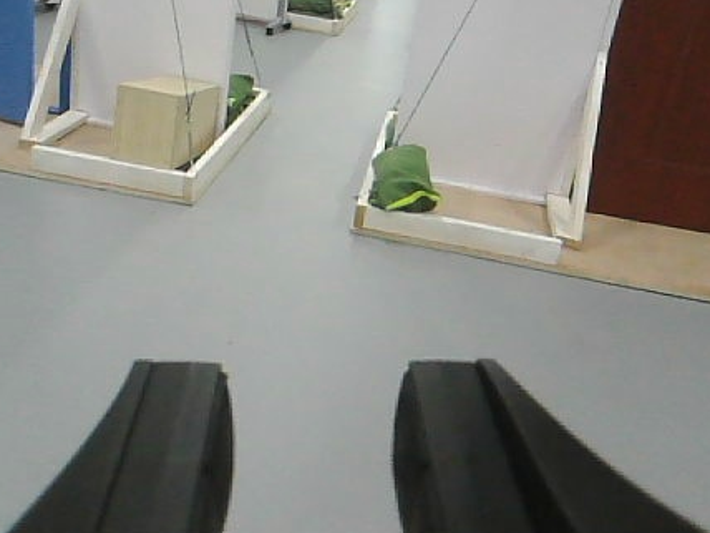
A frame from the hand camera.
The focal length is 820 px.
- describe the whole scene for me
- The camera looks out over two dark gripper fingers at an open grey floor. Beyond them, white panels stand on white-edged wooden bases with green bags on them, and a light wooden box sits on the left base. Part of a blue panel shows at the far left and a dark reddish-brown one at the far right.
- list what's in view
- Two dark gripper fingers, a grey floor, white upright panels on wooden bases, green bags, a light wooden box, thin cables, a blue panel and a dark reddish-brown panel.
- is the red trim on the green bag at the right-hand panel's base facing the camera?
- The trim on that bag is bright yellow-green, not red.
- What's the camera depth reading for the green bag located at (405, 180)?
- 2.57 m.
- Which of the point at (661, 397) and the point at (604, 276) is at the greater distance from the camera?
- That's the point at (604, 276).
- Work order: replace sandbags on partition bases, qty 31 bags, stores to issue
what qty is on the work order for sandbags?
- 31 bags
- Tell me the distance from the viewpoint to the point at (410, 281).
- Maybe 2.34 m.
